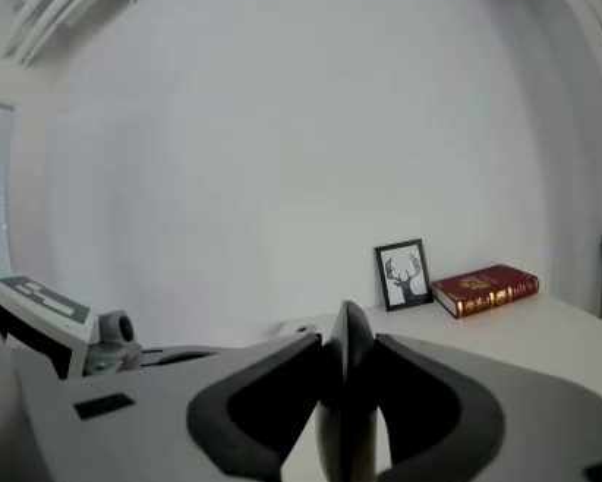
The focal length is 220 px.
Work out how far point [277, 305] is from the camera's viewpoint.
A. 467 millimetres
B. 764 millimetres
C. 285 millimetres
B
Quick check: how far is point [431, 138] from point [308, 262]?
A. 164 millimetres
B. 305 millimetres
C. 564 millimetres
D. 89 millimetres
C
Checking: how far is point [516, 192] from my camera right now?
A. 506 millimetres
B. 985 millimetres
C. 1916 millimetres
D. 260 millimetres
A
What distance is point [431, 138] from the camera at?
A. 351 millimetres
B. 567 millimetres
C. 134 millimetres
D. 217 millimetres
B
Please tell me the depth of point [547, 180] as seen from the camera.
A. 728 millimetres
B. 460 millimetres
B
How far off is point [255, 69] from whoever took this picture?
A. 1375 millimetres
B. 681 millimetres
B
